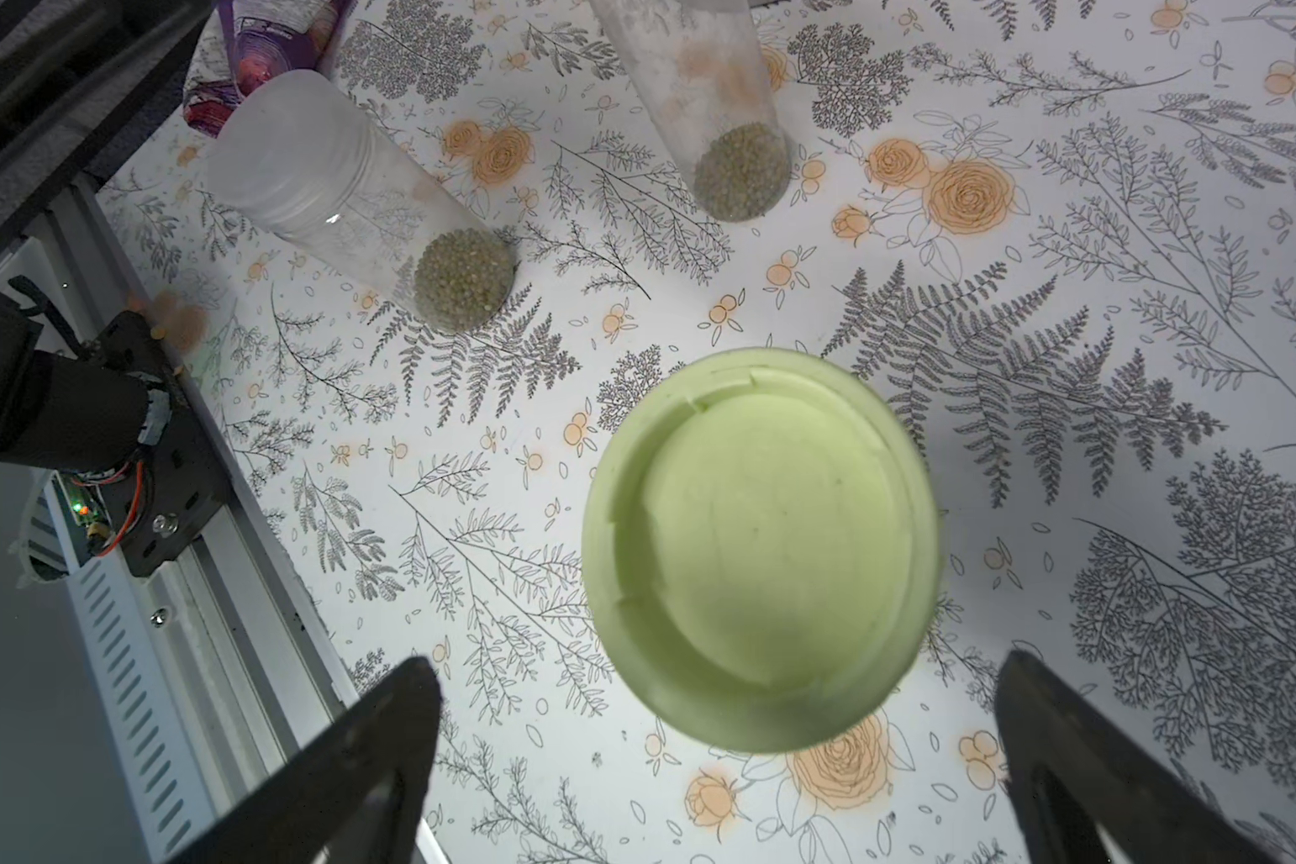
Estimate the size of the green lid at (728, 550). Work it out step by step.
True size: about 7.6 cm
Edge pixels: (582, 550), (939, 550)
Size in pixels = 939 - 582 = 357 px
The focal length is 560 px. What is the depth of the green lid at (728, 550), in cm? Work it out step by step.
Depth = focal length * true size / size in pixels = 560 * 7.6 / 357 = 11.9 cm
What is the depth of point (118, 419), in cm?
34.9
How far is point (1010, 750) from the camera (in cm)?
9.1
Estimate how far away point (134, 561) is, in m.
0.338
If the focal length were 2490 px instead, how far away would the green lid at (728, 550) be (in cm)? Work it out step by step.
Depth = focal length * true size / size in pixels = 2490 * 7.6 / 357 = 53.0 cm
